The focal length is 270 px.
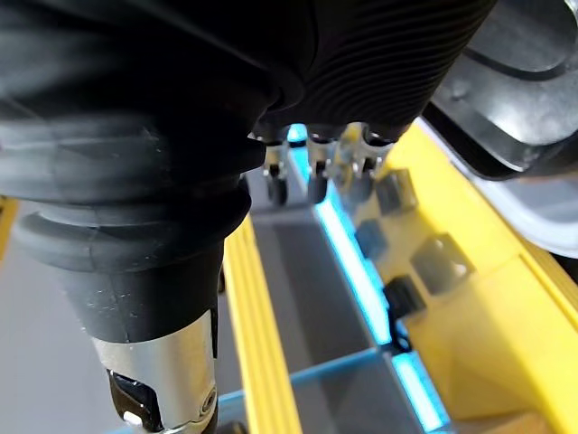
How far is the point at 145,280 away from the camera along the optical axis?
7.0 cm

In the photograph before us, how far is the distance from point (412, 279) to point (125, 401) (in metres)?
0.786

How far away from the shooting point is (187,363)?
90mm

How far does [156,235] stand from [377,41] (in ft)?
0.224

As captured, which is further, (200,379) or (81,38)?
(200,379)

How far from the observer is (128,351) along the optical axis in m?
0.080

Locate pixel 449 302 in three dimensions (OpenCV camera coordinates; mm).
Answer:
(388, 172, 649)

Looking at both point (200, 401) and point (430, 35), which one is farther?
point (200, 401)

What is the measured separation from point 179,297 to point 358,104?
79mm

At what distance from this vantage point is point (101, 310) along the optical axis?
0.234 ft

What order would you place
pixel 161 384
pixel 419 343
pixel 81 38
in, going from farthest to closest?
pixel 419 343 → pixel 161 384 → pixel 81 38

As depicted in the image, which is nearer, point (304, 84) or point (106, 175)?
point (106, 175)

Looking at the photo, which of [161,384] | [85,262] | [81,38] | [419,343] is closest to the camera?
[81,38]

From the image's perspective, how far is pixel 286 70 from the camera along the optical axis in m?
0.063

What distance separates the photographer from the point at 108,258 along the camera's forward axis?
60 millimetres

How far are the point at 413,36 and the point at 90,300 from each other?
0.333ft

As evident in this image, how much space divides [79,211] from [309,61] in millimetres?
62

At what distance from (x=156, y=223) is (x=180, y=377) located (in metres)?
0.058

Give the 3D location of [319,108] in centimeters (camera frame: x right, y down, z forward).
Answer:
(1.1, -3.9, 8.8)

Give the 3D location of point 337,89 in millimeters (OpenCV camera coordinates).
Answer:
(16, -40, 80)

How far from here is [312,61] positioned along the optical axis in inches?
2.62

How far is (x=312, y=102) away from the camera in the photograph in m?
0.085

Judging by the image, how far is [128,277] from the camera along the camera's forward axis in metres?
0.068
